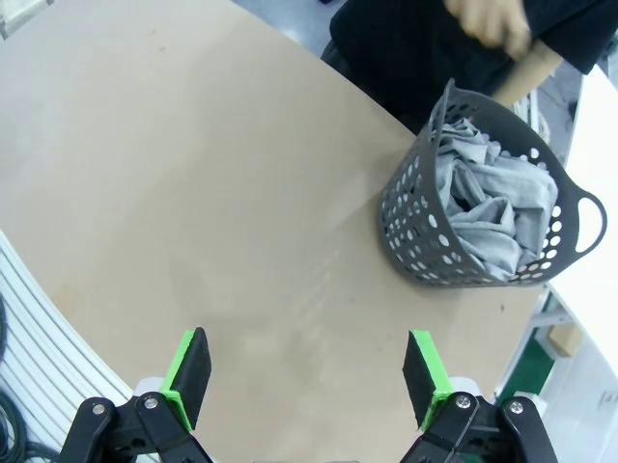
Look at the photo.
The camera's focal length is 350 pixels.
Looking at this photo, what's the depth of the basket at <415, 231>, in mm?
~387 millimetres
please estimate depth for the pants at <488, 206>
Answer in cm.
~41 centimetres
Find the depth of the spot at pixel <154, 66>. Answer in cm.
~50 centimetres
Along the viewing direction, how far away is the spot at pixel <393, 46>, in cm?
~54 centimetres
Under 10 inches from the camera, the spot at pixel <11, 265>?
no
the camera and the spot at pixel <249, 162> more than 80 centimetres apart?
no
